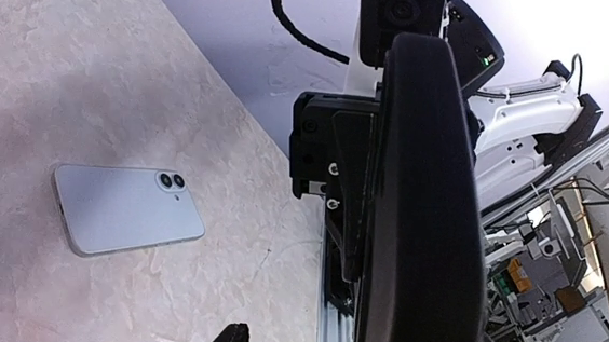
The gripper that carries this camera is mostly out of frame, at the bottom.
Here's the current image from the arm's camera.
[INFO] left or right from the jaws to the phone at column 114, row 207: Left.
[INFO] depth of the phone at column 114, row 207: 25.6 centimetres.
